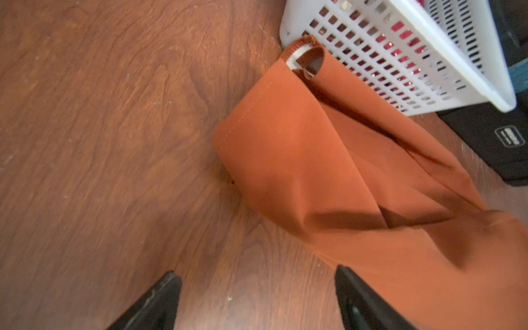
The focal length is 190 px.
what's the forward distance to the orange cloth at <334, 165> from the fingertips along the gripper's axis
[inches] around 2.8 in
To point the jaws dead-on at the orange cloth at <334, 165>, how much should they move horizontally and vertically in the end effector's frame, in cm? 6.0 cm right / 2.3 cm up
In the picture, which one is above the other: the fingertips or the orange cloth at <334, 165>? the orange cloth at <334, 165>
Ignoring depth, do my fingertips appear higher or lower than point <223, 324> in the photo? higher
